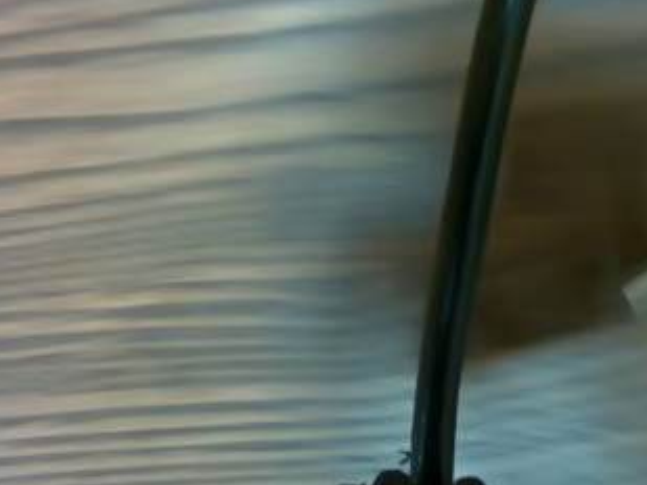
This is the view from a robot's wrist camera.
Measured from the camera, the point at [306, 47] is 10.4 cm away.
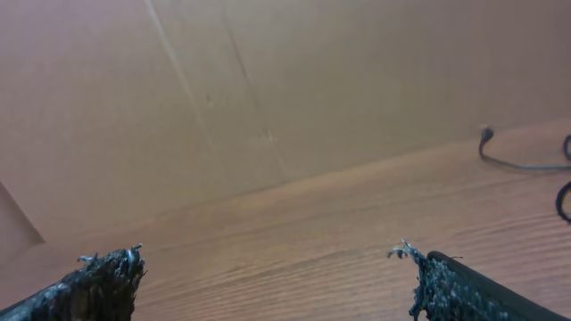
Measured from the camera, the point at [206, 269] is 46.9 cm away.
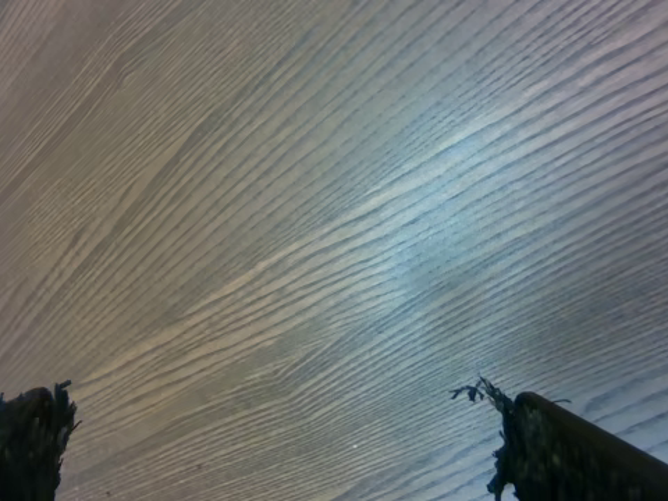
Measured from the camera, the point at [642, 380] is 25.2 cm away.
